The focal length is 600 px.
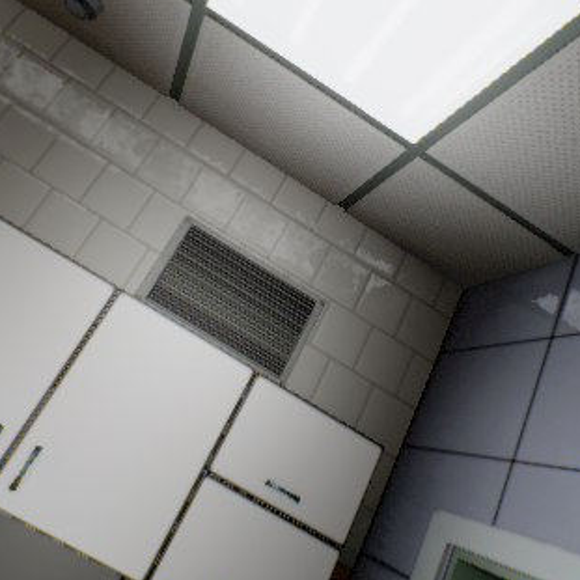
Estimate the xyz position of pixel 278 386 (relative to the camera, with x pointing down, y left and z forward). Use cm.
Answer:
(36, 4, 238)

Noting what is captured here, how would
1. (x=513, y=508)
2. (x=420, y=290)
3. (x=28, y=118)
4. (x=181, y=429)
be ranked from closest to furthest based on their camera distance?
(x=513, y=508) < (x=181, y=429) < (x=28, y=118) < (x=420, y=290)

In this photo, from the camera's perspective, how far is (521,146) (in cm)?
201

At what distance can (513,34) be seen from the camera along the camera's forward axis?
63.2 inches

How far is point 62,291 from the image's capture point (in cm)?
219

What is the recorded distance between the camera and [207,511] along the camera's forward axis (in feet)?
7.32

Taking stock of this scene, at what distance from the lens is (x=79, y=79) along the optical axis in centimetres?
276

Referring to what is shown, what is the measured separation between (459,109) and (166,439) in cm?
156

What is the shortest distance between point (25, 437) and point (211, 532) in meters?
0.72

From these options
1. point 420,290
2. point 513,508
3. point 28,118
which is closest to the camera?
point 513,508

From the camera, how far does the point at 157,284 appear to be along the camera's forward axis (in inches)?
107

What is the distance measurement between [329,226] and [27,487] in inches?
68.0

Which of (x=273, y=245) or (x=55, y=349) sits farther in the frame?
(x=273, y=245)

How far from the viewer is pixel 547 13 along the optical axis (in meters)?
1.50

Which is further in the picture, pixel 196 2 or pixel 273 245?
pixel 273 245

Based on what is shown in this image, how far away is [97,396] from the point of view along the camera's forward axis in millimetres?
2177

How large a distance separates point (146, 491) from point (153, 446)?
0.14 m

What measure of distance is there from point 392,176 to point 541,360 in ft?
3.09

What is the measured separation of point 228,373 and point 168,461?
364 millimetres

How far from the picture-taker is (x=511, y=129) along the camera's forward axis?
6.41 feet

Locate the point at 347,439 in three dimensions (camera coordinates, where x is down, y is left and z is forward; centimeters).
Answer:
(56, -23, 243)

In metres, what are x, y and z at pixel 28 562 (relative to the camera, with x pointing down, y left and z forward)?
(1.00, 0.98, 2.41)

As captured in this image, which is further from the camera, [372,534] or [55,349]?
[372,534]
